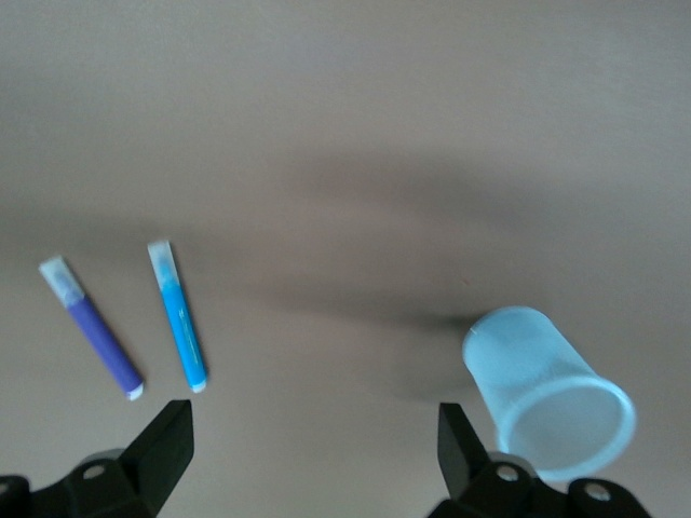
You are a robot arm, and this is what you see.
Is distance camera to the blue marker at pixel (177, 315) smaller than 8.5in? no
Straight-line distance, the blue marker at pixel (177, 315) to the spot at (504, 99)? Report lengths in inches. approximately 11.4in
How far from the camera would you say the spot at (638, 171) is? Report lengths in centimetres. approximately 30.7cm
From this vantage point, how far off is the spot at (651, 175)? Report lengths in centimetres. approximately 30.8cm
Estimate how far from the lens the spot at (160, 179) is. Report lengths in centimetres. approximately 29.6cm
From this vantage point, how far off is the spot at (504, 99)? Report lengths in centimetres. approximately 28.4cm
